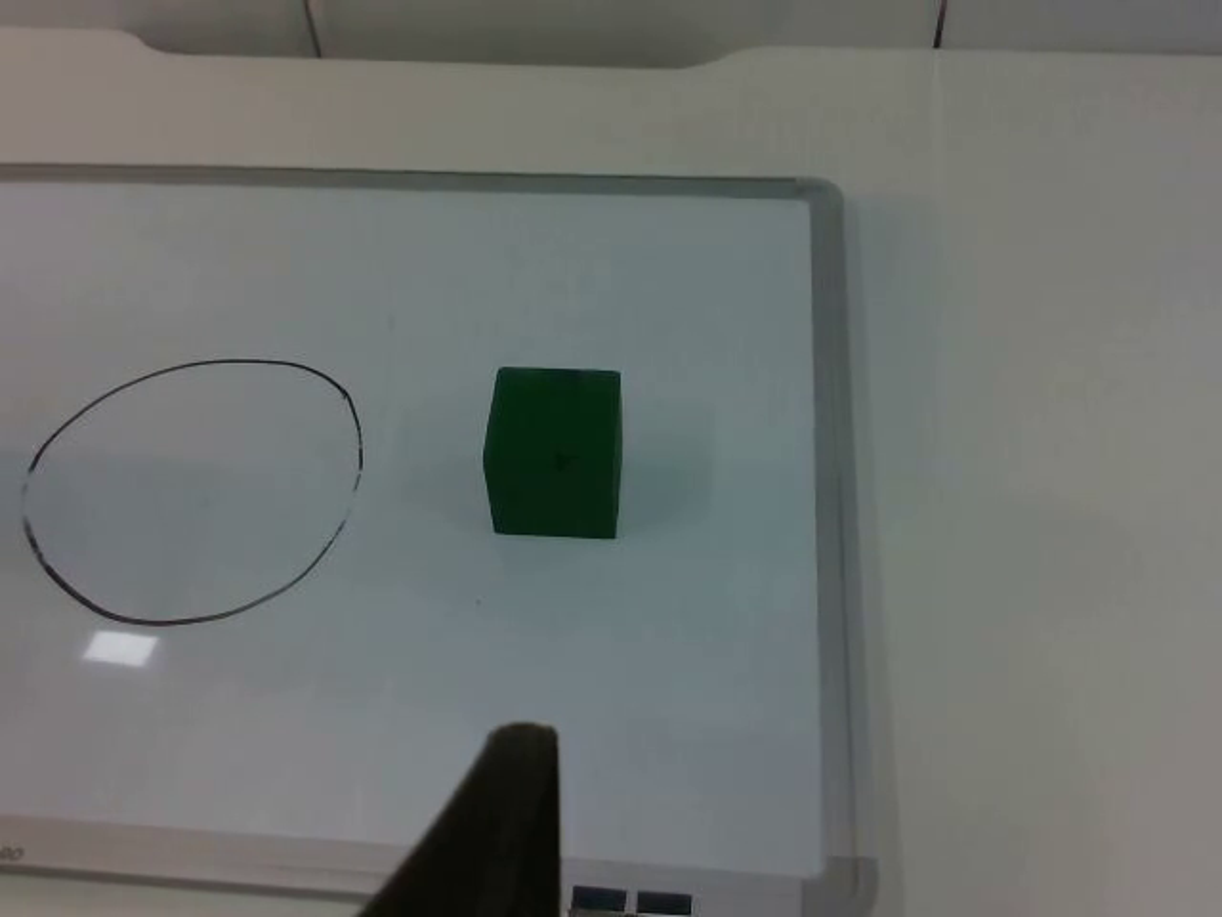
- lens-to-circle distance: 49 centimeters
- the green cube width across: 5 centimeters
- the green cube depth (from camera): 43 centimeters
